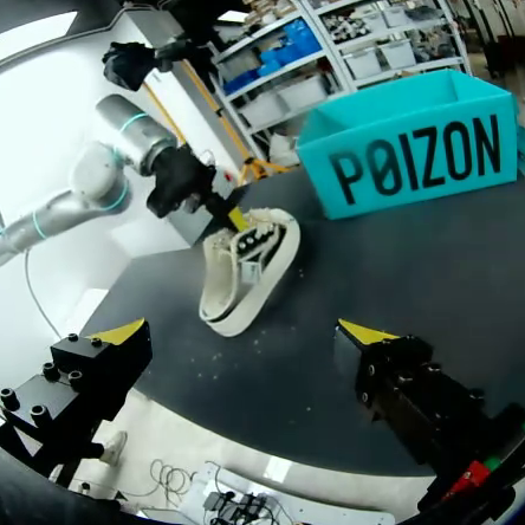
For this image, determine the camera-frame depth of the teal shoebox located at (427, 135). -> 0.269 m or so.
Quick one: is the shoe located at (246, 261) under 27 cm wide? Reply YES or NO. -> YES
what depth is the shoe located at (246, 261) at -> Depth: 0.371 m.
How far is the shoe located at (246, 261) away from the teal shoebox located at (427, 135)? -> Roughly 0.338 m.
